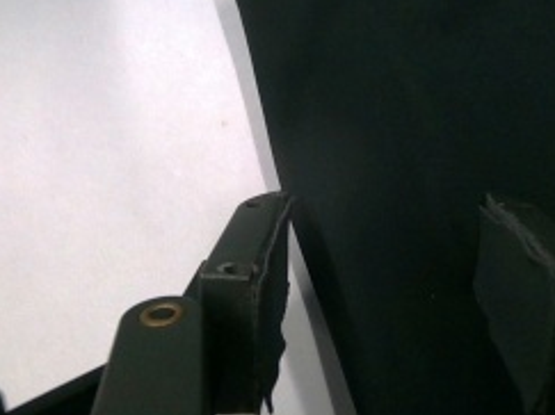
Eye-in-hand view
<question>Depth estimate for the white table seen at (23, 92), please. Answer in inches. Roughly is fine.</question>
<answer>6 inches or so.</answer>
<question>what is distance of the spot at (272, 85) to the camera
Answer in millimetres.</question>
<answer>It's 113 millimetres away.</answer>
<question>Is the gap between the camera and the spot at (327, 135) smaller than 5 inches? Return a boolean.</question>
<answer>true</answer>
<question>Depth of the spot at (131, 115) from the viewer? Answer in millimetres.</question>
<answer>Maybe 142 millimetres.</answer>
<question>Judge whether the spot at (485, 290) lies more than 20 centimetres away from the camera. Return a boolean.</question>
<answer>false</answer>
